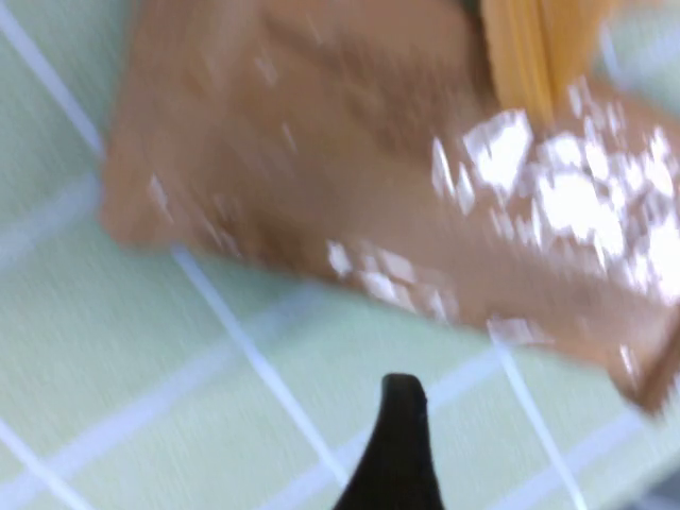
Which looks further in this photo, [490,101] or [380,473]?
[490,101]

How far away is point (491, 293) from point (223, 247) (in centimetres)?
6.2

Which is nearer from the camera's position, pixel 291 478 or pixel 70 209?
pixel 70 209

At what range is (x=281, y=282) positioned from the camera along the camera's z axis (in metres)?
0.137

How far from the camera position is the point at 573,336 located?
0.158 m

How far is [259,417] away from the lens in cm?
14.7

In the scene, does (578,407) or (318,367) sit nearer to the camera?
(318,367)

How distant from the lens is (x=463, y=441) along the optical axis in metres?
0.164

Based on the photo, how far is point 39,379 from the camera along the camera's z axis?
0.424ft

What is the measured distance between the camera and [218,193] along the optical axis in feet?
0.407

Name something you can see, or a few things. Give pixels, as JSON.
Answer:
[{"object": "small brown packet", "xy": [373, 181]}]

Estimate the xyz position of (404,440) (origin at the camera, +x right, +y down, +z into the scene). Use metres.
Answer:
(0.009, 0.024, 0.087)

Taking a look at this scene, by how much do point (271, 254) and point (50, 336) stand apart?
46 mm

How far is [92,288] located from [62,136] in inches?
1.17

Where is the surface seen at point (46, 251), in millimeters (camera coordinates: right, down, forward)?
(-54, -2, 121)

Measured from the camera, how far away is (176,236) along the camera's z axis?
0.125 m

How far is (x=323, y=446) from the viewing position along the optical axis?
15.4 cm

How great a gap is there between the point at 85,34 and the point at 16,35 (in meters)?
0.011
